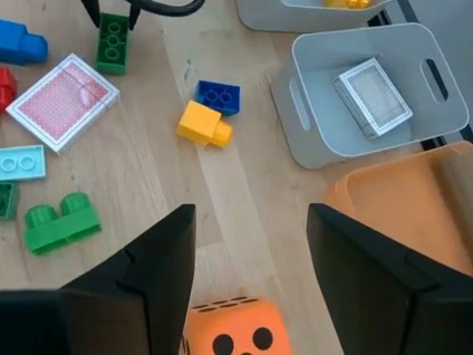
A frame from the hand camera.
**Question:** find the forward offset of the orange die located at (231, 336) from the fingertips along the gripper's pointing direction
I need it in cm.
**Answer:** The orange die located at (231, 336): 11.4 cm.

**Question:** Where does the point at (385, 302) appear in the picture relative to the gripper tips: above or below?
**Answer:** In the picture, the point at (385, 302) is below the gripper tips.

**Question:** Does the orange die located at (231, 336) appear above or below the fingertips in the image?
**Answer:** The orange die located at (231, 336) appears below the fingertips in the image.

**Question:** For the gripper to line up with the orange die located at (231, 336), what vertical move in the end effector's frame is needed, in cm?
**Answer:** The orange die located at (231, 336) is 17.1 cm down.

